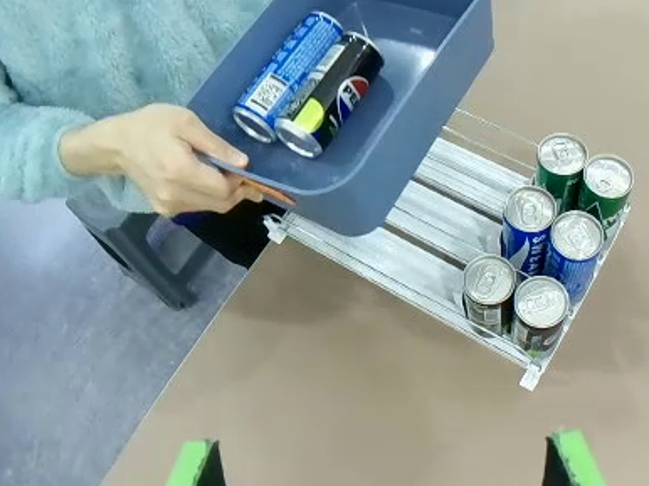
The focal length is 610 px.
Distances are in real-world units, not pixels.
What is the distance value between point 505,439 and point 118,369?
146.1cm

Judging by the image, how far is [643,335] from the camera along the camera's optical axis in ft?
2.002

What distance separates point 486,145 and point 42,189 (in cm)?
53.7

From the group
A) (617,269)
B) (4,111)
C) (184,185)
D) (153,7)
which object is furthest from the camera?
(617,269)

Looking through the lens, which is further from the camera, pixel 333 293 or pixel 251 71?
pixel 333 293

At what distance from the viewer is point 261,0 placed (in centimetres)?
71.8

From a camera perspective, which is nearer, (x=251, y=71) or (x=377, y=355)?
(x=251, y=71)

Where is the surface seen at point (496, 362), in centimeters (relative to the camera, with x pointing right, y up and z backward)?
(19.0, -13.3, -64.1)

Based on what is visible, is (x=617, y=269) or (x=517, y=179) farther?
(x=517, y=179)

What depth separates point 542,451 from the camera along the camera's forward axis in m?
0.587

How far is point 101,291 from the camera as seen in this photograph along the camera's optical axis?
1.931 m

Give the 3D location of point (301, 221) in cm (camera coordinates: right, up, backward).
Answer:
(-2.9, 2.8, -77.3)

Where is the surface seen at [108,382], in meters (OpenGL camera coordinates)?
(-0.681, -0.428, -1.775)

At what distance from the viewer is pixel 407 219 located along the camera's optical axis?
73.9 cm

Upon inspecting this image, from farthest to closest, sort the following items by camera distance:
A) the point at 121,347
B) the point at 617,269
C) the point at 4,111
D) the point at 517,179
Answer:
the point at 121,347 > the point at 517,179 > the point at 617,269 > the point at 4,111

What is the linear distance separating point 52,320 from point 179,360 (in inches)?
21.23

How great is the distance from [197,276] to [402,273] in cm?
124.2

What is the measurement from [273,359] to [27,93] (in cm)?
41.7

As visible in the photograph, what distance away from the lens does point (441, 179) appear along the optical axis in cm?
75.3

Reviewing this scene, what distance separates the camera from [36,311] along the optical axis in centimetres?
196.3

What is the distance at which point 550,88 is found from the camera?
77.7cm

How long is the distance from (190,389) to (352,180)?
1.250 ft

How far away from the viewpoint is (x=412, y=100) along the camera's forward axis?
496mm
